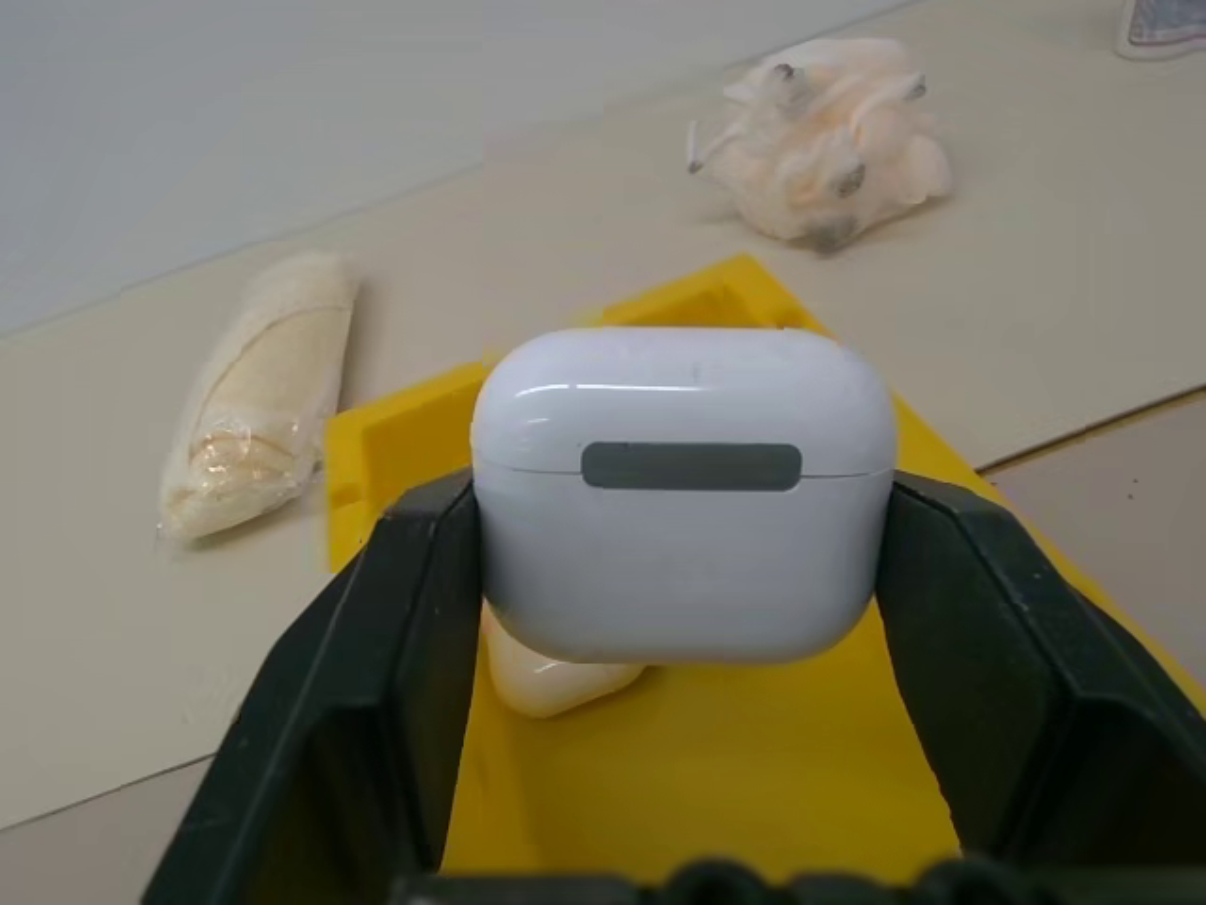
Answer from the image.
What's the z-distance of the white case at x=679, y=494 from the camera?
about 8.5cm
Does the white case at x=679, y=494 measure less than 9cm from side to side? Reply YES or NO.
YES
